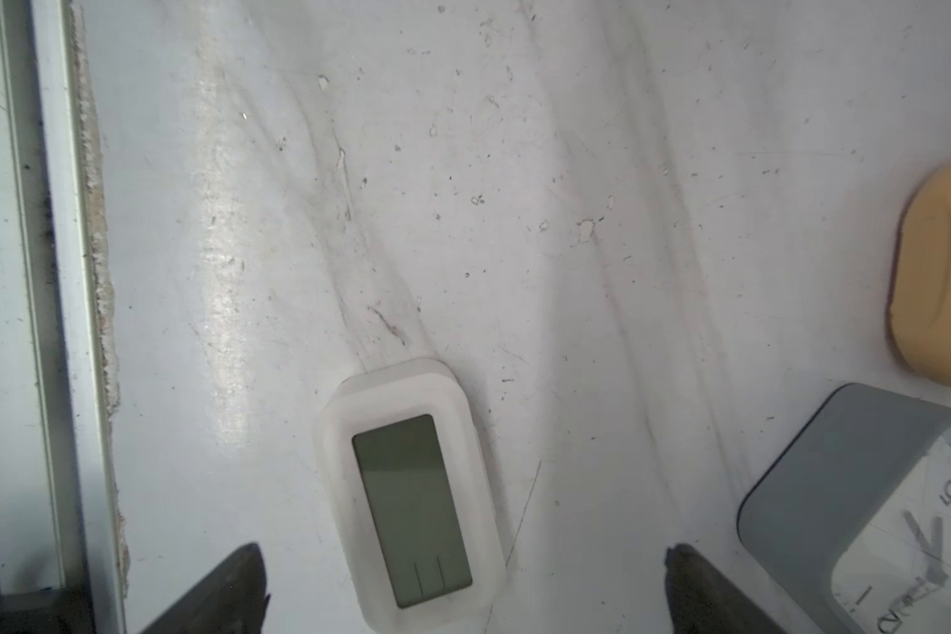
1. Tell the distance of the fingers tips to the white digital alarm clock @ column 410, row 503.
Distance is 5.4 cm.
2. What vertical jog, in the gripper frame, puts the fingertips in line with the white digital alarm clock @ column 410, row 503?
Shift 2.8 cm down.
